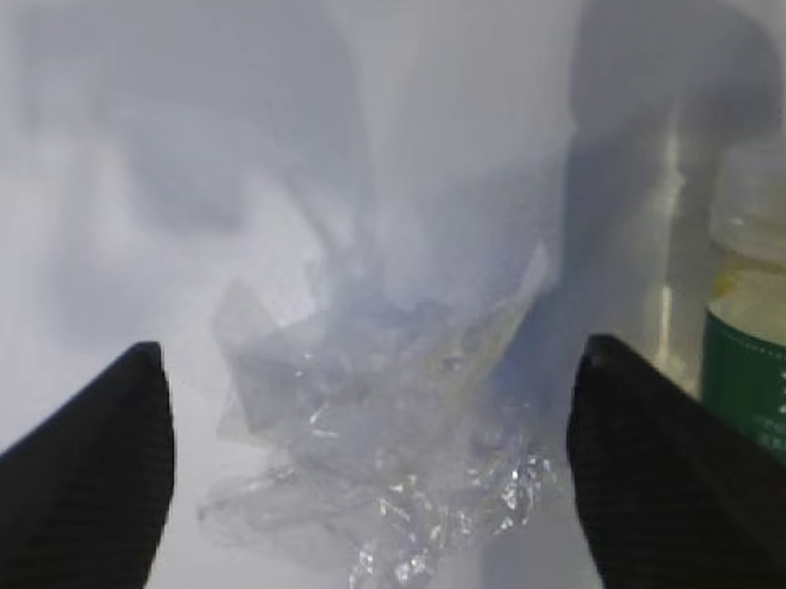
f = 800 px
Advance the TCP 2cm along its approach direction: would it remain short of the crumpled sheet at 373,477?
yep
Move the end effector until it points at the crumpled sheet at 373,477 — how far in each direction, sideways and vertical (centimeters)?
right by 0.2cm / down by 6.4cm
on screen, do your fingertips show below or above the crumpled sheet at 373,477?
above
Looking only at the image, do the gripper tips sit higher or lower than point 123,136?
lower
